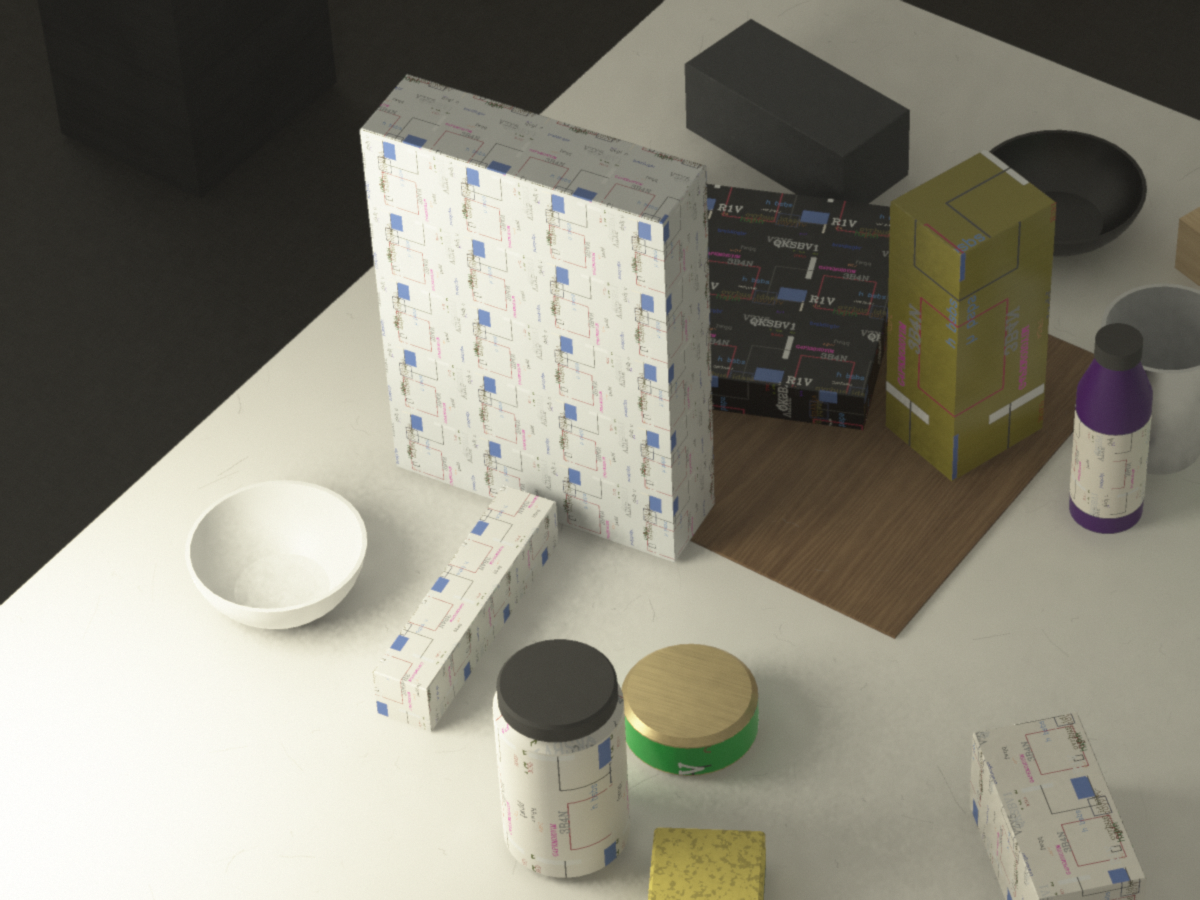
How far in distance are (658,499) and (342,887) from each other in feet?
1.088

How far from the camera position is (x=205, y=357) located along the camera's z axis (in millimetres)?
3707

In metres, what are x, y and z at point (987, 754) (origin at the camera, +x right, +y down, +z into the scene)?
(0.229, 0.180, 2.260)

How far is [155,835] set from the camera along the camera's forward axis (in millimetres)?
2330

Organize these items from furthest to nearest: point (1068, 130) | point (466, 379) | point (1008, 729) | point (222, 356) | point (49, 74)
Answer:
1. point (49, 74)
2. point (222, 356)
3. point (1068, 130)
4. point (466, 379)
5. point (1008, 729)

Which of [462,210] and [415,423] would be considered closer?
[462,210]

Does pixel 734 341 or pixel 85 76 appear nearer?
pixel 734 341

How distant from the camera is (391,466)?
254.7 cm

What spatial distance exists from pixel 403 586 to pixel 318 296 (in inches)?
52.15

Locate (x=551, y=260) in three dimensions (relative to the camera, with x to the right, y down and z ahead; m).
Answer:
(-0.030, -0.116, 2.333)

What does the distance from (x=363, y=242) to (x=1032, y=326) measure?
4.759 ft

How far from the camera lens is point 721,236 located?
264.5cm

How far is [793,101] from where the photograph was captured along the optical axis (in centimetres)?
270.3

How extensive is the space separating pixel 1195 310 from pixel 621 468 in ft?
1.290

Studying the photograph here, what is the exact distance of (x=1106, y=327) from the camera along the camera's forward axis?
2397 millimetres

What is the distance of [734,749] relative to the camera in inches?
92.07

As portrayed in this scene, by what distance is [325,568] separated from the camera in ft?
8.122
